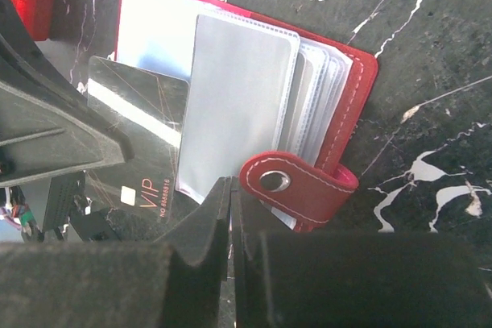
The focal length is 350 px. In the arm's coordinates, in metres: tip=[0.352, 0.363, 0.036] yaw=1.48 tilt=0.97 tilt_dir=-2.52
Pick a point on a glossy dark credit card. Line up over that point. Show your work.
Glossy dark credit card: pixel (136, 134)
Going straight down, the gripper lands at: (259, 173)
Gap right in the image: about -0.060 m
Gap up in the image: about 0.014 m
Image right, in the arm's axes = (cos(yaw), sin(yaw)) = (cos(1.48), sin(1.48)) = (0.091, 0.996)
Image up, in the arm's axes = (-sin(yaw), cos(yaw)) = (-0.996, 0.091)
Move = gap right * image right + gap up * image up = -0.060 * (0.091, 0.996) + 0.014 * (-0.996, 0.091) = (-0.019, -0.058) m
New position = tip + move = (0.352, 0.363) + (-0.019, -0.058) = (0.333, 0.305) m
Distance to move = sqrt((-0.019)^2 + (-0.058)^2) = 0.061 m
Already lined up (within 0.02 m)? 0.061 >= 0.02, so no
